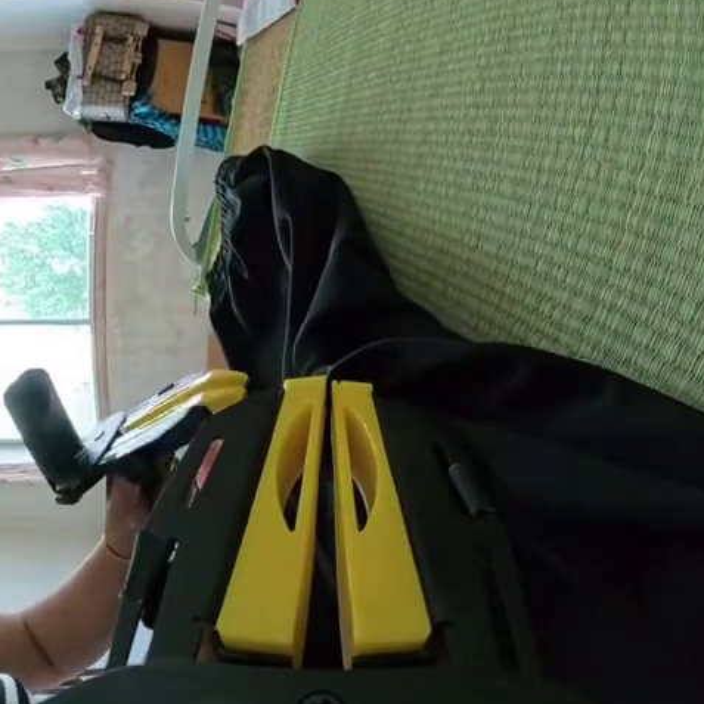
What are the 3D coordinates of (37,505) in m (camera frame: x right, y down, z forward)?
(-3.156, 1.470, 3.270)

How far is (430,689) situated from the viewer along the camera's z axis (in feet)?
0.14

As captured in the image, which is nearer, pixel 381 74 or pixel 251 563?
pixel 251 563

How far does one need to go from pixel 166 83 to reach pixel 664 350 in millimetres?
2664

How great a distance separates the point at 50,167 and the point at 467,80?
3.33 metres

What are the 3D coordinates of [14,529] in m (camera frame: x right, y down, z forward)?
(-3.438, 1.717, 3.129)

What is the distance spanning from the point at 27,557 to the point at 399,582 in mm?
4717

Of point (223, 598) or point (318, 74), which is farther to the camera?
point (318, 74)

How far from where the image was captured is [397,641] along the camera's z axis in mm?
56

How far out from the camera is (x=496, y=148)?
20.7 centimetres

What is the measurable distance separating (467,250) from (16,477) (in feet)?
14.75

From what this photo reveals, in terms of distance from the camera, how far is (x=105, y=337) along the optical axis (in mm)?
3097

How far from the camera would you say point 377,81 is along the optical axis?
1.019 feet

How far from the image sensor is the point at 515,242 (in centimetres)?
20.0

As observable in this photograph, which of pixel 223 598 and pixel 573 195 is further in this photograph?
pixel 573 195

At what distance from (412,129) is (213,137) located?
2.47 m

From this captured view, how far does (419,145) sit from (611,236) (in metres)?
0.16

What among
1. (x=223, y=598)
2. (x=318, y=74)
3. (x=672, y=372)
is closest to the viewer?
(x=223, y=598)

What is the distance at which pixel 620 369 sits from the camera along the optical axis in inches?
5.94

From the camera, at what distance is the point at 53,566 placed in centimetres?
304.0

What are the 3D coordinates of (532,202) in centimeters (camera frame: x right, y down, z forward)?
(8.8, -7.4, 19.0)

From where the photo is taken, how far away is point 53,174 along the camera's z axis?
2431mm

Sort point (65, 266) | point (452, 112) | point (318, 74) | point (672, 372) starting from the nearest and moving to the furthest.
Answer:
point (672, 372) < point (452, 112) < point (318, 74) < point (65, 266)
